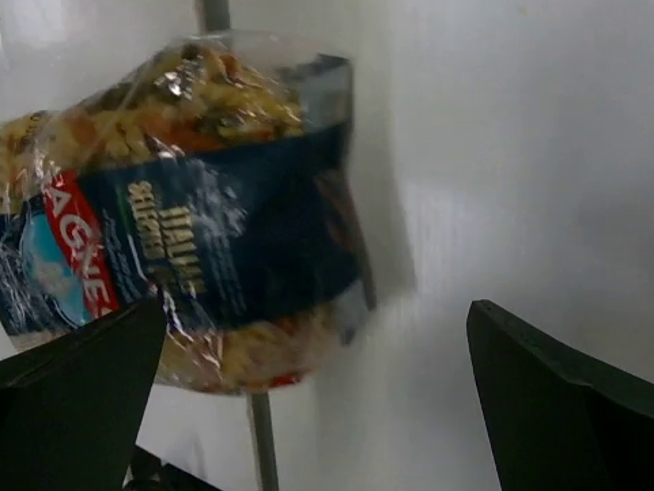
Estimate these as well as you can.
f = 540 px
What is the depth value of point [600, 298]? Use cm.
Point [600, 298] sits about 17.2 cm away.

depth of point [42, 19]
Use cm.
Around 27.1 cm.

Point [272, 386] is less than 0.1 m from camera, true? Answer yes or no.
no

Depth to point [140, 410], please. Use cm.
It's about 13.5 cm away.

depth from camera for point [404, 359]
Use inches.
Around 8.8 in.

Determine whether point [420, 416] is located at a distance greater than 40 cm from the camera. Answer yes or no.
no

